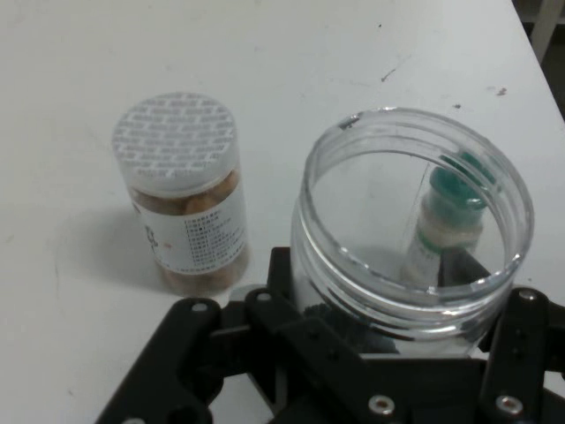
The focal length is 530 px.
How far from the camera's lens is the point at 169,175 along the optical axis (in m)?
0.260

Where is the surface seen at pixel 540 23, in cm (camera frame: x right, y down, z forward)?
(50.5, -36.9, 105.7)

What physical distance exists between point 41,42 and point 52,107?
0.334 ft

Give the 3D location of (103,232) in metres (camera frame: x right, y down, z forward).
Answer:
(-0.128, 0.015, 0.384)

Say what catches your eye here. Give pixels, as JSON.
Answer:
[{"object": "green cap", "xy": [446, 221]}]

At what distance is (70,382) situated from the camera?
12.46 inches

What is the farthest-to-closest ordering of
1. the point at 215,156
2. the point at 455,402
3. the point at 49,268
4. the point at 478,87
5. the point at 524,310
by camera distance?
the point at 478,87 → the point at 49,268 → the point at 215,156 → the point at 524,310 → the point at 455,402

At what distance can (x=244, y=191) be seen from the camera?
0.408 metres

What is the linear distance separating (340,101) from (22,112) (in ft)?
0.902

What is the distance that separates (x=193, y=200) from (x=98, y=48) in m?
0.320

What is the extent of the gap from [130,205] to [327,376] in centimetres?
32.3

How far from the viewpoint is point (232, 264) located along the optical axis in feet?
1.106

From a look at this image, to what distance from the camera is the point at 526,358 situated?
11.2 centimetres

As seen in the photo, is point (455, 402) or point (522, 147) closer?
point (455, 402)

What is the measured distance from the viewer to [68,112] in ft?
1.524

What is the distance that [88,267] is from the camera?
14.40 inches

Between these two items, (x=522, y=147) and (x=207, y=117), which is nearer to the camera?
(x=207, y=117)

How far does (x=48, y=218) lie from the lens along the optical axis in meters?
0.392
